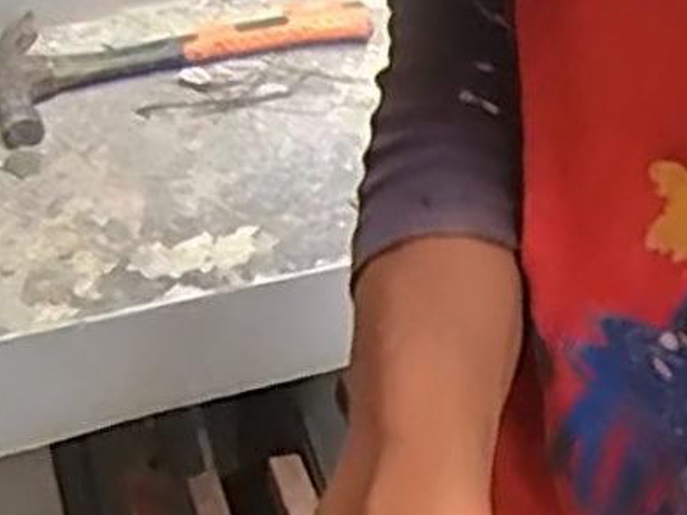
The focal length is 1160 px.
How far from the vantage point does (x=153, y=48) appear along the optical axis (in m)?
0.94

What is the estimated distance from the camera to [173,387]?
879 mm

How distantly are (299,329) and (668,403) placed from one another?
0.63 m

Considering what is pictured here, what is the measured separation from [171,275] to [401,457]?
0.56 m

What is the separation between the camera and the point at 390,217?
33.0 cm

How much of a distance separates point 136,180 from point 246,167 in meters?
0.08

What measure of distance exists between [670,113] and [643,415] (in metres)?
0.08

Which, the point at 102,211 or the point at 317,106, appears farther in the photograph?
the point at 317,106

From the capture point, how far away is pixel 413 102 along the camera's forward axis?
359mm

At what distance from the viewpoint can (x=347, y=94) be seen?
94.7 cm

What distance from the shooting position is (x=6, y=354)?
0.79m

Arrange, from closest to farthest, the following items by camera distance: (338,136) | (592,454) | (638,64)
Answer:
(638,64) < (592,454) < (338,136)

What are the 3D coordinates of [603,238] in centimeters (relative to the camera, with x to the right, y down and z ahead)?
(6.5, -0.5, 28.5)

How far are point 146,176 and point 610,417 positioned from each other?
24.49 inches

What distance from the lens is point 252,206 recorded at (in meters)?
0.87

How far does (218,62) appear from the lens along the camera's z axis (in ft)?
3.15

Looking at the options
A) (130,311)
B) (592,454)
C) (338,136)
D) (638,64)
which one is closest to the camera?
(638,64)

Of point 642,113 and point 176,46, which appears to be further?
point 176,46

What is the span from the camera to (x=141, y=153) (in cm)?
89.5

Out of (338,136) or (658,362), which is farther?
(338,136)

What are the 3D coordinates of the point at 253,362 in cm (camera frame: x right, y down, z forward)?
(-6.8, 8.1, 89.8)

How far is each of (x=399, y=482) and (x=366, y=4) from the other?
78.0 cm

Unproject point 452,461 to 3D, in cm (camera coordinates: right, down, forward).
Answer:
(2.6, 4.8, 27.2)
